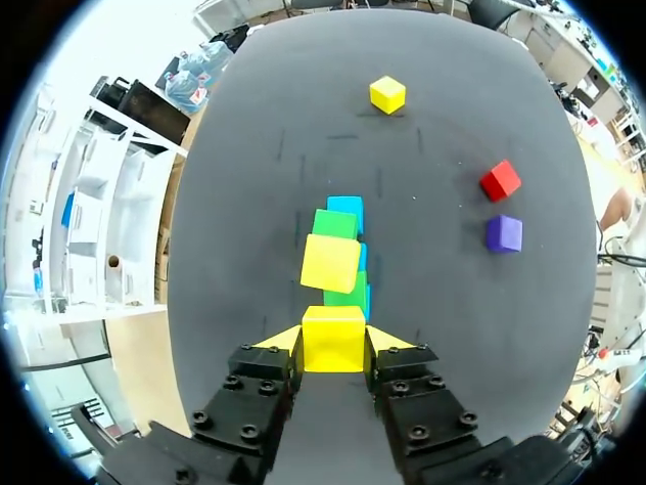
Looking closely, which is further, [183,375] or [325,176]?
[183,375]

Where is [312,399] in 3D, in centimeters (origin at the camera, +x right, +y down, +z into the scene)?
(-1.5, 18.0, 19.9)

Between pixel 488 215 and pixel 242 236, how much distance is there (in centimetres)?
27.5

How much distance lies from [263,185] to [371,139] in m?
0.14

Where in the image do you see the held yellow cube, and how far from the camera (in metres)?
[333,326], 0.100 metres

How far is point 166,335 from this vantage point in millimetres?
1126

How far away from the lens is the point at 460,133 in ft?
0.63

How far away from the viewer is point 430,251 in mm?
190

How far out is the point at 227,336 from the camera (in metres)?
0.23

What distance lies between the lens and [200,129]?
0.941ft

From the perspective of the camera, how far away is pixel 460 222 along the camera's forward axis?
185 millimetres

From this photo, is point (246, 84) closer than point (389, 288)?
No

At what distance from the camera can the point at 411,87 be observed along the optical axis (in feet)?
0.69

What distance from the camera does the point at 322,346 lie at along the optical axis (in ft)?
0.32

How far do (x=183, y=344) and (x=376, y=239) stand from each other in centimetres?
30.9

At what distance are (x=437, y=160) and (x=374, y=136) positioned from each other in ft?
0.25

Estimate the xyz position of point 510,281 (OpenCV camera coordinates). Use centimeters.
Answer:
(20.1, 4.1, 16.3)

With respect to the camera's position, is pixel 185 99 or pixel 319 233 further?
pixel 185 99
